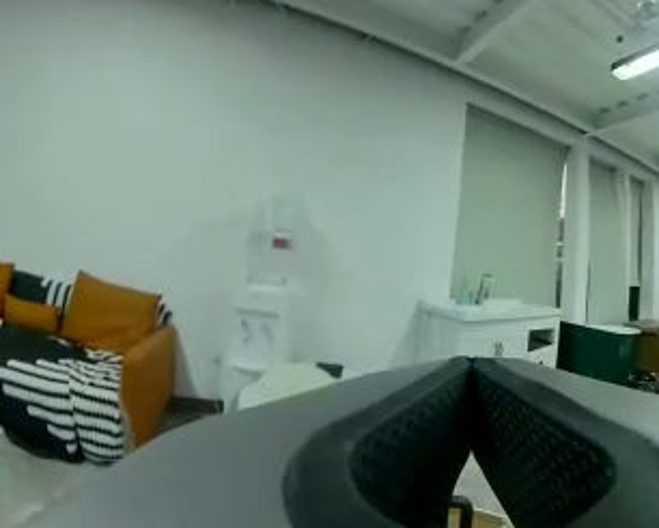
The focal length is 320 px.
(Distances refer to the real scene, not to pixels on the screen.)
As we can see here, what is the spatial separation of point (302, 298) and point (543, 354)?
172.2 cm

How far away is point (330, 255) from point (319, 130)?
824 millimetres

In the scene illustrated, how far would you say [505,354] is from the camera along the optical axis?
1941 millimetres

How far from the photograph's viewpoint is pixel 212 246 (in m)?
2.045

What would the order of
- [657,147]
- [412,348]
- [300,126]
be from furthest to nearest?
[657,147], [412,348], [300,126]

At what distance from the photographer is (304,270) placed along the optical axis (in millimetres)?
2149

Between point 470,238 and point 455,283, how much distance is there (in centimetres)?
39.5

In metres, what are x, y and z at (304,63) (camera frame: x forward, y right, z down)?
(2.078, -0.256, -1.344)

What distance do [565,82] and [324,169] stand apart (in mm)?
2328

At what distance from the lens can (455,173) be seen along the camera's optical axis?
2325 mm

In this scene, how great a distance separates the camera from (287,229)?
6.023ft

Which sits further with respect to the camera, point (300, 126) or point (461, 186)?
point (461, 186)

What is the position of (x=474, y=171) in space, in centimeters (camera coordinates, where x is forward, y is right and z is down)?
(244.5, 117.4, -76.4)

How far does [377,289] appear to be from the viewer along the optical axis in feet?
7.346

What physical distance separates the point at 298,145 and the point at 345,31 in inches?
38.49

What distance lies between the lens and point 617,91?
189.6 cm

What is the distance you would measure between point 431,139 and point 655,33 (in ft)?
6.325

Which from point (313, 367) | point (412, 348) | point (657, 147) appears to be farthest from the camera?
point (657, 147)

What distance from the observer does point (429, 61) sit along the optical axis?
2245 millimetres

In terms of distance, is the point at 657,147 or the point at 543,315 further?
the point at 657,147

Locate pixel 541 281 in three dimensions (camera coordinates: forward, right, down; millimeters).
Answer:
(2643, 1943, 238)

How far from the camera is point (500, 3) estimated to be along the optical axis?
149.0 centimetres
